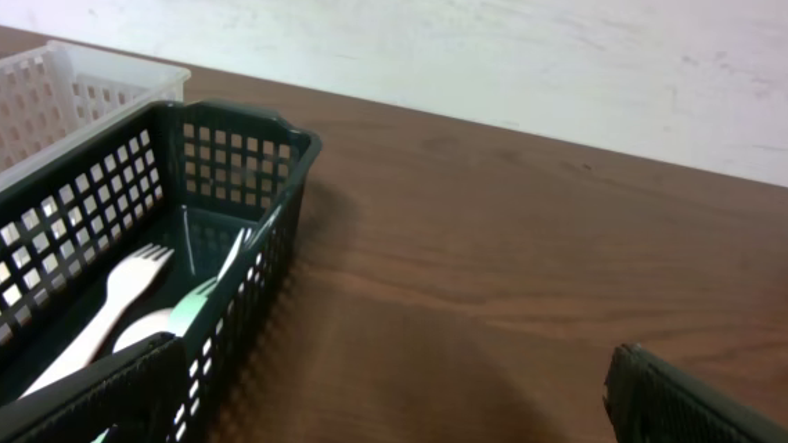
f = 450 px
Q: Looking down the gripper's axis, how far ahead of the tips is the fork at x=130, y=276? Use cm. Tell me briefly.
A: 16.5 cm forward.
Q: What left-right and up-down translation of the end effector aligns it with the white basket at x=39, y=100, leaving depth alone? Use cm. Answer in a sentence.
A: That's 27.3 cm left and 0.6 cm up.
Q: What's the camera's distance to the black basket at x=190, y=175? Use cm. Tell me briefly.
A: Depth: 33.9 cm.
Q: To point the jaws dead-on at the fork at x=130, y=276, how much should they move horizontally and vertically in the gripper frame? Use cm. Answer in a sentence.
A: The sideways and vertical offset from the gripper's axis to the fork at x=130, y=276 is 16.6 cm left and 8.3 cm down.
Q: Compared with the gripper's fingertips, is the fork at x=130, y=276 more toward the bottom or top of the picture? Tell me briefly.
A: The fork at x=130, y=276 is nearer the top of the picture than the gripper's fingertips.
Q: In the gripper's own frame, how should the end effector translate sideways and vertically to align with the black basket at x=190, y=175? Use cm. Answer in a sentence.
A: Move the gripper 15.5 cm left and 4.5 cm down.
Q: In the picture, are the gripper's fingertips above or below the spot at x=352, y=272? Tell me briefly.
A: The gripper's fingertips appear below the spot at x=352, y=272 in the picture.
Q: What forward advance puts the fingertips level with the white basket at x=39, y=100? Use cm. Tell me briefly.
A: 27.1 cm forward.
